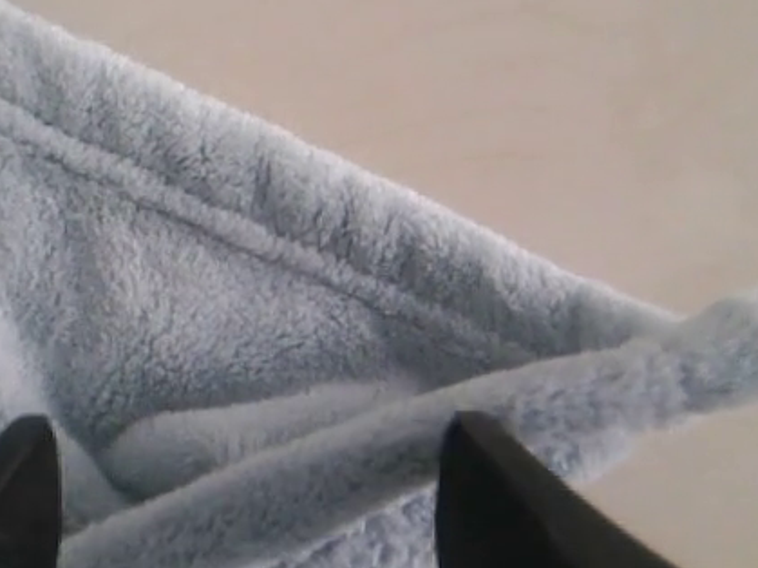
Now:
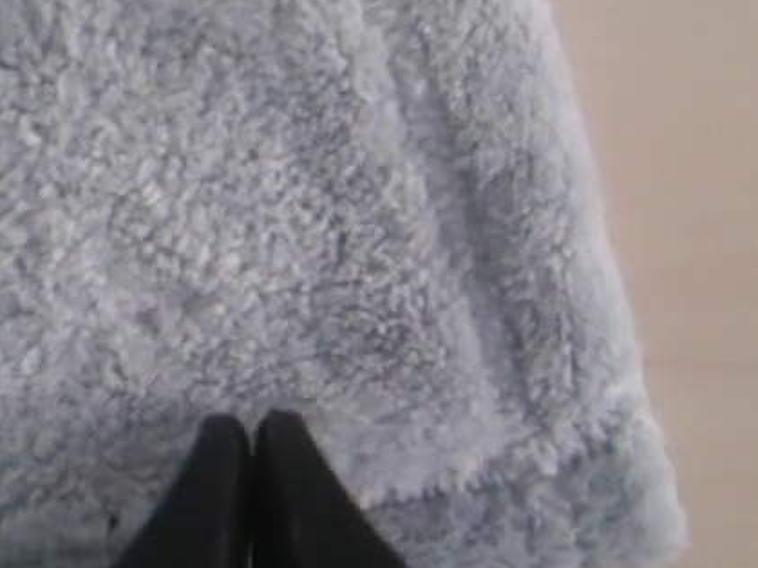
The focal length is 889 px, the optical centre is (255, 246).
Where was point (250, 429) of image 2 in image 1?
on the gripper
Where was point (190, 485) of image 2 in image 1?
on the gripper
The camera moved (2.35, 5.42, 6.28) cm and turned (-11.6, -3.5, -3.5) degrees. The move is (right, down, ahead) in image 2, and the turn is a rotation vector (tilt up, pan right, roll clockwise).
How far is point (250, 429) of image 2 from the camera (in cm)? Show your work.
Same point in image 1: it moves with the camera, so can't triangulate
Depth by eye ≈ 11.9 cm
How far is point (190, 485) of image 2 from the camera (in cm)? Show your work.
Same point in image 1: it moves with the camera, so can't triangulate
Depth by eye ≈ 9.6 cm
